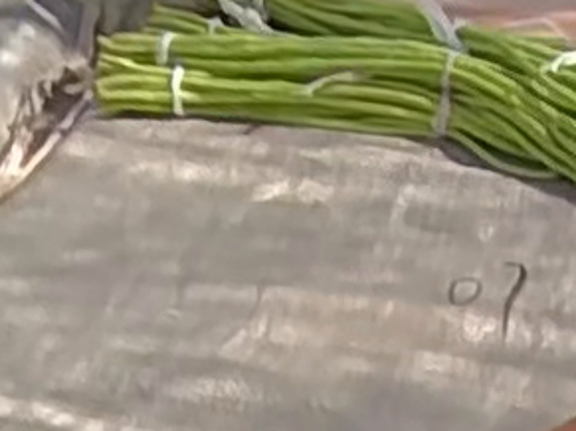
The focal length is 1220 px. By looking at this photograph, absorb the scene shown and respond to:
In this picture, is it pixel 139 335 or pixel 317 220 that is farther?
pixel 317 220

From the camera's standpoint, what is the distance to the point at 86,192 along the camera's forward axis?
0.752m

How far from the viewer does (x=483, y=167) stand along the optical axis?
2.562 feet

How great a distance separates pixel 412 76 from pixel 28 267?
29.1cm

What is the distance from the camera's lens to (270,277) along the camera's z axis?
0.677m

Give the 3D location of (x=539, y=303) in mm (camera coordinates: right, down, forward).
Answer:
(137, 48, 658)

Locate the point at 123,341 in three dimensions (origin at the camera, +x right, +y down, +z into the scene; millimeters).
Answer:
(-84, 64, 628)

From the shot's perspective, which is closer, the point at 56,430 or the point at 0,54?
the point at 56,430

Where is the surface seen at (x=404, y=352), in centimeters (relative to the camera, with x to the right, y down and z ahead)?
(5.9, 7.0, 61.5)

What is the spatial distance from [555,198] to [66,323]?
0.306 m

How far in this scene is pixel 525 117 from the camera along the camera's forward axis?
0.785m

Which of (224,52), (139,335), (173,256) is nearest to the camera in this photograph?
(139,335)

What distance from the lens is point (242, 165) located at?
773 millimetres

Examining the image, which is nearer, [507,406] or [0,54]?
[507,406]

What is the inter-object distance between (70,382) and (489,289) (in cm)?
23.2

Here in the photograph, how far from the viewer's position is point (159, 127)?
2.684 ft

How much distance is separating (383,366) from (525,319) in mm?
92

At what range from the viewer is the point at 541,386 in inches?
23.30

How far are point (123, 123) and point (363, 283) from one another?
0.236 m

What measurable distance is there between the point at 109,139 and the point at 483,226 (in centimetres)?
25.4

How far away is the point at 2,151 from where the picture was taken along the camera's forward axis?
0.835m

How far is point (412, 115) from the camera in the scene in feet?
2.686

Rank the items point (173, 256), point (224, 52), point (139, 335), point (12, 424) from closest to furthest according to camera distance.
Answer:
point (12, 424) → point (139, 335) → point (173, 256) → point (224, 52)
